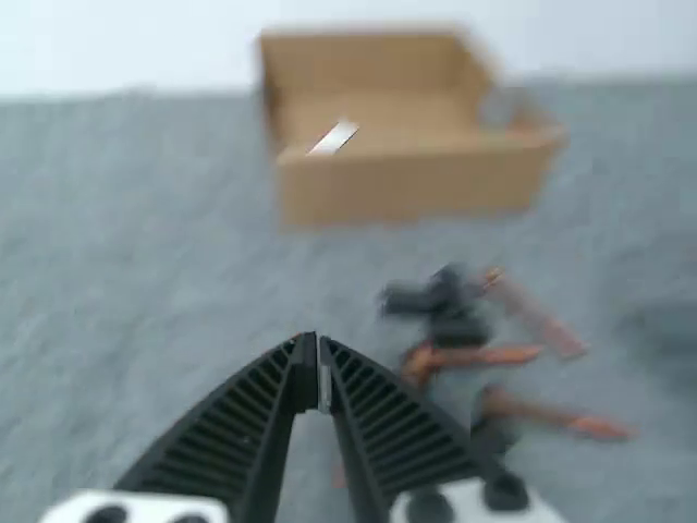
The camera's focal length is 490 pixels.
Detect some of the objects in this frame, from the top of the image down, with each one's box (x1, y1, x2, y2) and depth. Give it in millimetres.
1. cardboard box: [259, 32, 563, 227]; 439 mm
2. black plastic part: [428, 265, 475, 314]; 304 mm
3. copper pipe fitting: [484, 267, 587, 358]; 298 mm
4. black plastic part: [382, 284, 445, 316]; 292 mm
5. black plastic part: [428, 315, 491, 348]; 280 mm
6. black plastic part: [114, 332, 519, 523]; 91 mm
7. copper pipe fitting: [401, 343, 542, 389]; 265 mm
8. copper pipe fitting: [481, 386, 635, 440]; 256 mm
9. black plastic part: [470, 416, 517, 457]; 238 mm
10. black plastic part: [484, 472, 529, 512]; 77 mm

